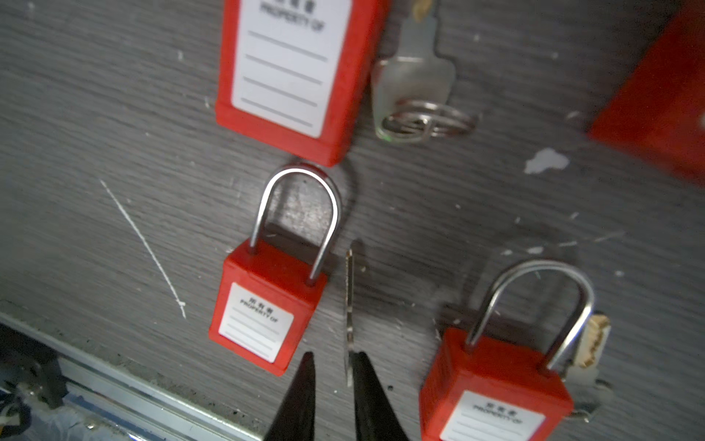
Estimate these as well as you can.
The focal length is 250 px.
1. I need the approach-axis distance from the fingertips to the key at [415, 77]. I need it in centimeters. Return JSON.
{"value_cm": 2.2}
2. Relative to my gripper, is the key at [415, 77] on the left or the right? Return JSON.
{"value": "right"}
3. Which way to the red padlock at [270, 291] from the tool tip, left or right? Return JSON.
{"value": "left"}
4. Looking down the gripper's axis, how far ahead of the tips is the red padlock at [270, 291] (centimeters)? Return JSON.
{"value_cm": 1.0}
